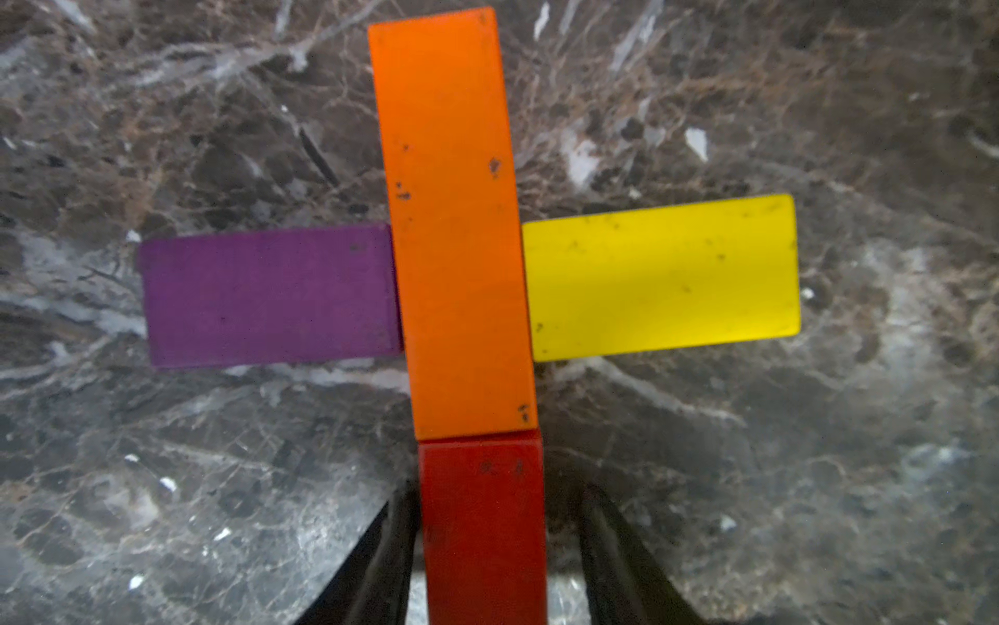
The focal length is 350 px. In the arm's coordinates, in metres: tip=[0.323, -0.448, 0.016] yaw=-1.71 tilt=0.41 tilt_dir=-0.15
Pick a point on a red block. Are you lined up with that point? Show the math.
Red block: pixel (484, 530)
Where the gripper would land: (491, 501)
Error right in the image ≈ -0.001 m
Error up in the image ≈ 0.002 m
Image right, in the arm's axes = (cos(yaw), sin(yaw)) = (cos(-1.71), sin(-1.71)) = (-0.139, -0.990)
Image up, in the arm's axes = (-sin(yaw), cos(yaw)) = (0.990, -0.139)
Move = error right × image right + error up × image up = -0.001 × (-0.139, -0.990) + 0.002 × (0.990, -0.139) = (0.002, 0.001) m
Goal = tip + move = (0.323, -0.448) + (0.002, 0.001) = (0.325, -0.447) m
Distance to move = √(0.002² + 0.001²) = 0.002 m
Lined up (within 0.02 m)? 0.002 < 0.02, so yes
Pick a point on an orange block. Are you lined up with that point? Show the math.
Orange block: pixel (454, 216)
Where the gripper would land: (491, 501)
Error right in the image ≈ -0.008 m
Error up in the image ≈ 0.070 m
Image right, in the arm's axes = (cos(yaw), sin(yaw)) = (cos(-1.71), sin(-1.71)) = (-0.139, -0.990)
Image up, in the arm's axes = (-sin(yaw), cos(yaw)) = (0.990, -0.139)
Move = error right × image right + error up × image up = -0.008 × (-0.139, -0.990) + 0.070 × (0.990, -0.139) = (0.070, -0.002) m
Goal = tip + move = (0.323, -0.448) + (0.070, -0.002) = (0.393, -0.450) m
Distance to move = √(0.070² + (-0.002)²) = 0.070 m
Lined up (within 0.02 m)? 0.070 ≥ 0.02, so no
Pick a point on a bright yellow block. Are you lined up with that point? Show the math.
Bright yellow block: pixel (662, 276)
Where the gripper would land: (491, 501)
Error right in the image ≈ 0.038 m
Error up in the image ≈ 0.057 m
Image right, in the arm's axes = (cos(yaw), sin(yaw)) = (cos(-1.71), sin(-1.71)) = (-0.139, -0.990)
Image up, in the arm's axes = (-sin(yaw), cos(yaw)) = (0.990, -0.139)
Move = error right × image right + error up × image up = 0.038 × (-0.139, -0.990) + 0.057 × (0.990, -0.139) = (0.051, -0.046) m
Goal = tip + move = (0.323, -0.448) + (0.051, -0.046) = (0.374, -0.494) m
Distance to move = √(0.051² + (-0.046)²) = 0.069 m
Lined up (within 0.02 m)? 0.069 ≥ 0.02, so no
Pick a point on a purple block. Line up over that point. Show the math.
Purple block: pixel (271, 295)
Where the gripper would land: (491, 501)
Error right in the image ≈ -0.050 m
Error up in the image ≈ 0.054 m
Image right, in the arm's axes = (cos(yaw), sin(yaw)) = (cos(-1.71), sin(-1.71)) = (-0.139, -0.990)
Image up, in the arm's axes = (-sin(yaw), cos(yaw)) = (0.990, -0.139)
Move = error right × image right + error up × image up = -0.050 × (-0.139, -0.990) + 0.054 × (0.990, -0.139) = (0.060, 0.042) m
Goal = tip + move = (0.323, -0.448) + (0.060, 0.042) = (0.383, -0.406) m
Distance to move = √(0.060² + 0.042²) = 0.073 m
Lined up to begin with (within 0.02 m)? 0.073 ≥ 0.02, so no
